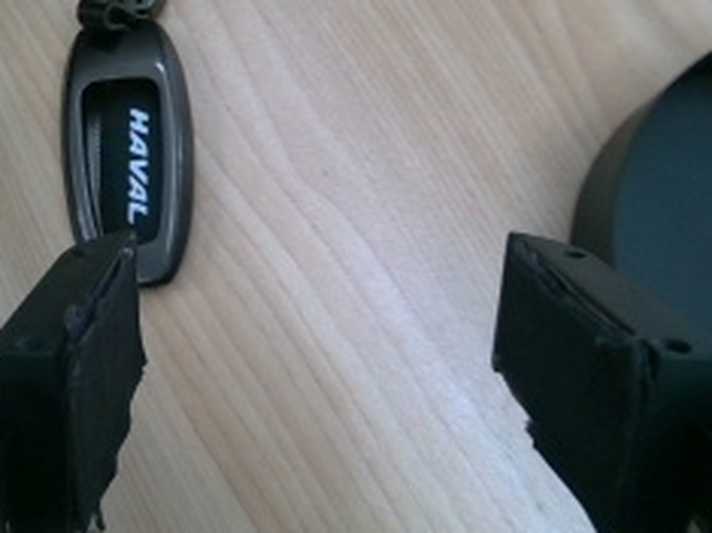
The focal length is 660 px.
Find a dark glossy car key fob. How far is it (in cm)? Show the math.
Position in the image: (128, 113)
Endpoints: (65, 99), (186, 99)
Size in pixels = 186 - 65 = 121 px
True size ~ 3.8 cm
Distance = focal length * true size / size in pixels = 660 * 3.8 / 121 = 20.7 cm
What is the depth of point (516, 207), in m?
0.212
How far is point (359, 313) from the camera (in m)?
0.206
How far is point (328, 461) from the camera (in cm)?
19.6
